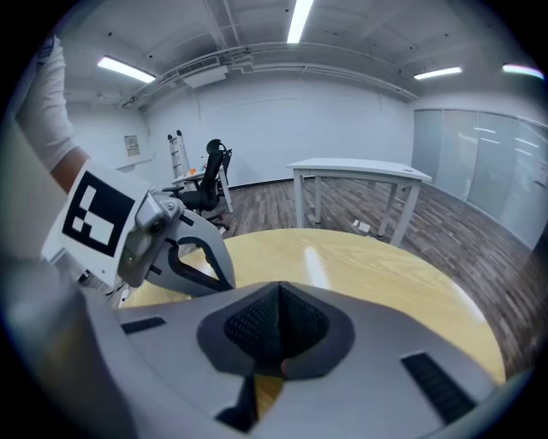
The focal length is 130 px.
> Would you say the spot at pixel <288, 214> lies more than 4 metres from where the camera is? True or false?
False
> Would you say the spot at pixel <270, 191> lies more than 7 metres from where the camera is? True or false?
False
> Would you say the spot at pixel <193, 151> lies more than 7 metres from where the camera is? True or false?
False
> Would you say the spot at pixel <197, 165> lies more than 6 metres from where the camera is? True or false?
False
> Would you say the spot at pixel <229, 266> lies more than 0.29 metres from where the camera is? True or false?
False
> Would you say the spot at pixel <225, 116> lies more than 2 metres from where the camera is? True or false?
True
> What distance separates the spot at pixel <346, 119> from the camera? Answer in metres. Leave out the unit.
2.73
